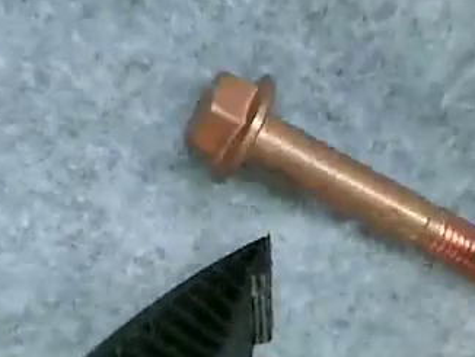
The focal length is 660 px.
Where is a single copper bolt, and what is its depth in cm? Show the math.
Location: (334, 174)
Edge pixels: (196, 105), (467, 220)
Span in the image = sqrt((467 - 196)**2 + (220 - 105)**2) = 294 px
True span ~ 5.3 cm
Distance from the camera = focal length * true span / span in the image = 660 * 5.3 / 294 = 11.9 cm
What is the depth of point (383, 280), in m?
0.125
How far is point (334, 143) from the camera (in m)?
0.116
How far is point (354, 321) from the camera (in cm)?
12.8
